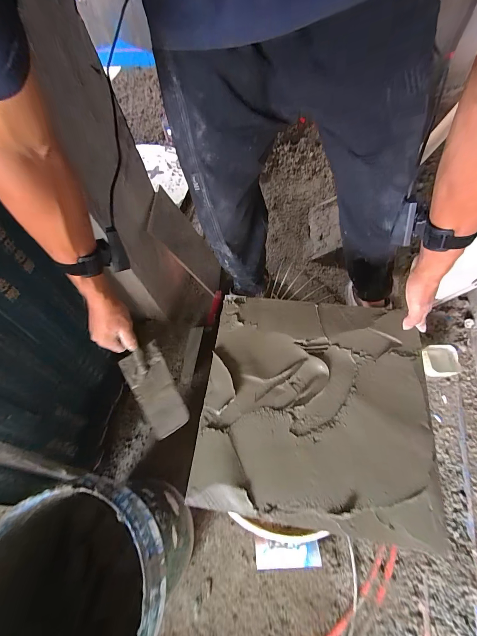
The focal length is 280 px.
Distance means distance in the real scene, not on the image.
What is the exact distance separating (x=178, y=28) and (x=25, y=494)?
80.7 centimetres

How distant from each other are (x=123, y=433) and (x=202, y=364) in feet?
1.021

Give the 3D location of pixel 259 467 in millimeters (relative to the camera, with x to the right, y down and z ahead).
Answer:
(35, 250, 462)

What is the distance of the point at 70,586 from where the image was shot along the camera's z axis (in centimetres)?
57.8

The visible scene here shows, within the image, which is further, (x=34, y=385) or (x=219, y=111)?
(x=34, y=385)

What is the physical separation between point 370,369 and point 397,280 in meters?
0.625

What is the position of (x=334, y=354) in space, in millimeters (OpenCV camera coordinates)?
(184, 71, 530)

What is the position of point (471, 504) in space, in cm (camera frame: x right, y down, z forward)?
(59.3, 47.4, 70.2)

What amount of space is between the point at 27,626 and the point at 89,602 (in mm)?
107

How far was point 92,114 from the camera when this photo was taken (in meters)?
0.503

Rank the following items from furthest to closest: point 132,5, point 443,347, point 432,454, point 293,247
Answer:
point 132,5 > point 293,247 > point 443,347 > point 432,454

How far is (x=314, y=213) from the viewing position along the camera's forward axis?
1135 mm

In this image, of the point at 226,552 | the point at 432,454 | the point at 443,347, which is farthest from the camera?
the point at 443,347

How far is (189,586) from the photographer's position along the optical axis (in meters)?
0.671

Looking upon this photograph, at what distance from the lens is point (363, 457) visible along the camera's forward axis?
0.448 metres

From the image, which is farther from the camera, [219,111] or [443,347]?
[443,347]

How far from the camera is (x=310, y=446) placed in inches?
18.39

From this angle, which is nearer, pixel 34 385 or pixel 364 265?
pixel 34 385

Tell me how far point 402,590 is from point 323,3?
107.7cm

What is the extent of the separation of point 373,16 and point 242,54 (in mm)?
164

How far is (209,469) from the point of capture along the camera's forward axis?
461mm

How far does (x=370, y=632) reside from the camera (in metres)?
0.607

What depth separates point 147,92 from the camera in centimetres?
157.8
